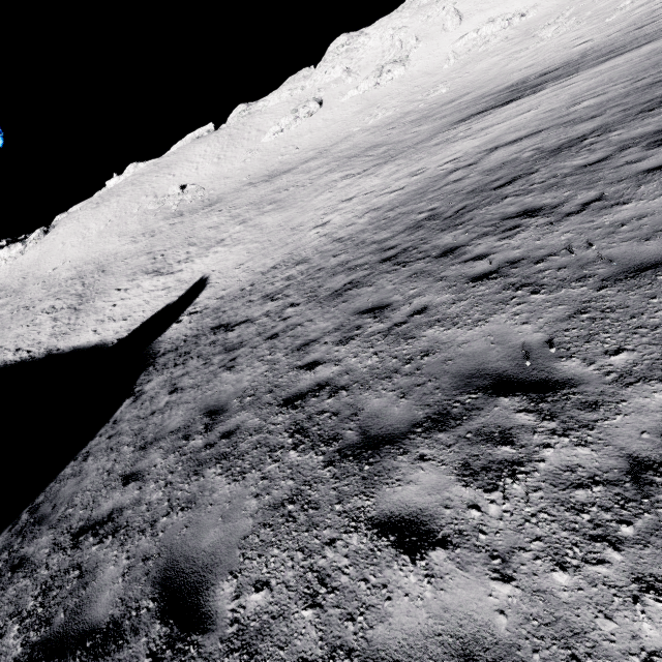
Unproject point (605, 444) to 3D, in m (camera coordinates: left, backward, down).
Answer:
(-2.24, -2.70, 0.92)

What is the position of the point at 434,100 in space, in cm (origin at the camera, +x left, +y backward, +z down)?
(-1342, -4272, -2970)

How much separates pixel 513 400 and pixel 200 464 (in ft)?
15.9

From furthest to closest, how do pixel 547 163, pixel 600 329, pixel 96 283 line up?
pixel 96 283
pixel 547 163
pixel 600 329

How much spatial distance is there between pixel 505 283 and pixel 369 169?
25404 millimetres

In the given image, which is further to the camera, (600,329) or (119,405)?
(119,405)

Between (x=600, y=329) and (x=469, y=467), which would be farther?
(x=600, y=329)

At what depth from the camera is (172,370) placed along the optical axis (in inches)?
514

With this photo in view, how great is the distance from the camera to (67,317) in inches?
1280

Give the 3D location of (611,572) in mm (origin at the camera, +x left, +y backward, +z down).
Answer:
(-1758, -2072, 1512)

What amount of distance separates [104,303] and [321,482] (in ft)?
119

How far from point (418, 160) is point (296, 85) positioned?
2563 inches

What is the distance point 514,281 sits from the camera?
5.45 meters

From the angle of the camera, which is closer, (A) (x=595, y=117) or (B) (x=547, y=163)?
(B) (x=547, y=163)

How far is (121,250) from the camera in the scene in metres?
46.5

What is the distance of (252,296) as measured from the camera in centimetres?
1692

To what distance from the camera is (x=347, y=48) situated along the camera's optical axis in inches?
2613

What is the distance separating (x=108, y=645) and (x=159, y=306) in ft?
88.3

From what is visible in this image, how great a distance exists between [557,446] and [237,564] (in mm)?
3282

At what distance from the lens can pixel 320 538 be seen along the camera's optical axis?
10.5ft

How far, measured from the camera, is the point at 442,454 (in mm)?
3326

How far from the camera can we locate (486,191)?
34.2 feet

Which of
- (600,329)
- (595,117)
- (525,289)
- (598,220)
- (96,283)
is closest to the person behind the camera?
(600,329)
